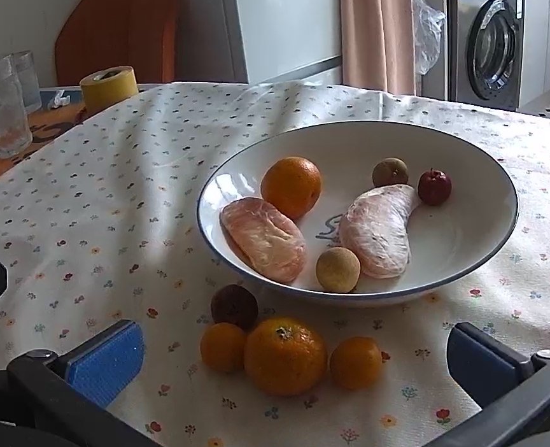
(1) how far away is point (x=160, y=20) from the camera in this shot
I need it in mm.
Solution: Roughly 1102 millimeters from the viewpoint.
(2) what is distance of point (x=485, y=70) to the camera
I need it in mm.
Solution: Its depth is about 1724 millimeters.
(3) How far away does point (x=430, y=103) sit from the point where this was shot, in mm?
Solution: About 501 millimeters from the camera.
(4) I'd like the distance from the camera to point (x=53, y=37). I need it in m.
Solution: Around 1.253 meters.
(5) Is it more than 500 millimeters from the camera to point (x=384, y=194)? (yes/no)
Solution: No
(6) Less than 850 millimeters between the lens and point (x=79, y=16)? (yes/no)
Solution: No
